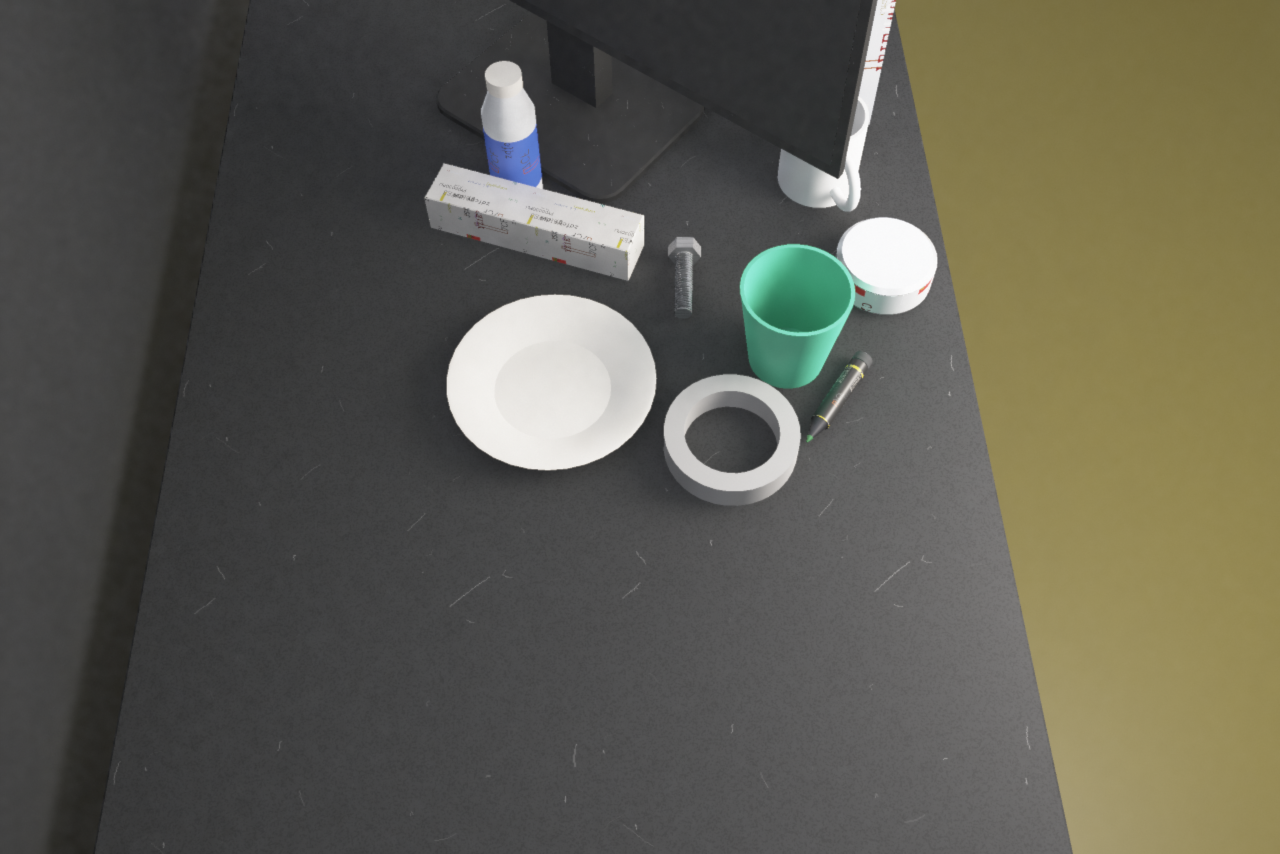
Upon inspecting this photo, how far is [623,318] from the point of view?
1.04 meters

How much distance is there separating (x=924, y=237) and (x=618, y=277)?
10.46 inches

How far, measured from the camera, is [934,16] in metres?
2.34

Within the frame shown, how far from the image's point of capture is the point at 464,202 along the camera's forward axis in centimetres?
108.2

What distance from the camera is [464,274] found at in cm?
109.3

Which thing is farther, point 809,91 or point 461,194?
point 461,194

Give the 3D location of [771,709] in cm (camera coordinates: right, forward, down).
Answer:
(9.4, 88.9, 20.2)

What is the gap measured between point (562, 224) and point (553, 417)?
0.18m

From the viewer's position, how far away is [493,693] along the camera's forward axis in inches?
35.27

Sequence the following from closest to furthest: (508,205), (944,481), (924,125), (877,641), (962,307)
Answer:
(877,641), (944,481), (508,205), (962,307), (924,125)

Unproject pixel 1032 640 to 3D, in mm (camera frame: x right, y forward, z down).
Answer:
(535, 1699, 291)

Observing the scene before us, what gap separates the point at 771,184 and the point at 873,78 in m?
0.13

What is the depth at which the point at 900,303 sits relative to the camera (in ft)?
3.45

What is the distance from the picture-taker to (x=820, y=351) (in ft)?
3.21

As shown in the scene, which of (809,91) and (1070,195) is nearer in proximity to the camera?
(809,91)

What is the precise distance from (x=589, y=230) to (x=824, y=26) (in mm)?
267

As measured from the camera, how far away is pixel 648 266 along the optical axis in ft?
3.60

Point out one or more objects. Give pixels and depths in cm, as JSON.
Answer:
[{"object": "cup", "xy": [793, 305], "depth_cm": 103.7}, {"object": "bottle", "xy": [510, 126], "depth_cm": 105.0}]
